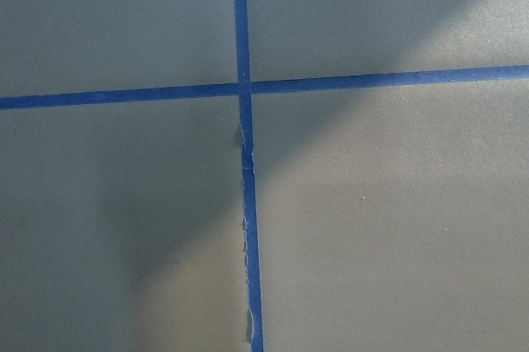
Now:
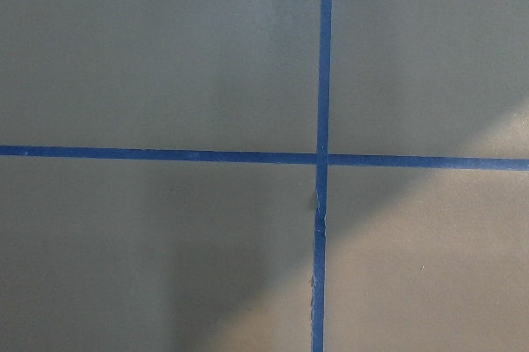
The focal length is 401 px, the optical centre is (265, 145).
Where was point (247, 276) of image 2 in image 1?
[172, 225]
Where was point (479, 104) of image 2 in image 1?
[415, 10]
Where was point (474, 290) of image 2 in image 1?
[420, 218]
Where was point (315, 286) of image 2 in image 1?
[247, 229]
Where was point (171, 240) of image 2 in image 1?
[83, 194]
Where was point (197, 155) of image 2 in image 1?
[103, 96]
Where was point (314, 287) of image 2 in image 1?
[245, 230]
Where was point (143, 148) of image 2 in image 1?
[41, 94]
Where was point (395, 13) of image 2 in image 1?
out of view
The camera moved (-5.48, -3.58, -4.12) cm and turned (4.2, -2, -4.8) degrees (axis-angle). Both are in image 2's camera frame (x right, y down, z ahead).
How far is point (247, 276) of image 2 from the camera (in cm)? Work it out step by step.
Same point in image 1: (172, 225)
Lens distortion: small
With the camera's turn undone = (172, 225) rotated by (-4.2, 2, 4.8) degrees = (178, 248)
Disparity in x = 178 − 247 = -69 px
Pixels from centre = 178 − 265 = -87 px
Depth = (focal length × move right − pixels from centre × move ahead) / disparity = (401 × (-5.48) − (-87) × (-4.12)) / (-69) = (-2197.48 − 358.44) / (-69) = -2555.92 / (-69) = 37.0 cm
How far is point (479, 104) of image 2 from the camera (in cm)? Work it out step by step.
Same point in image 1: (415, 10)
Lens distortion: small
With the camera's turn undone = (415, 10) rotated by (-4.2, 2, 4.8) degrees = (437, 54)
Disparity in y = 54 − 104 = -50 px
Pixels from centre = 54 − 145 = -91 px
Depth = (focal length × move down − pixels from centre × move ahead) / disparity = (401 × (-3.58) − (-91) × (-4.12)) / (-50) = (-1435.58 − 374.92) / (-50) = -1810.5 / (-50) = 36.2 cm
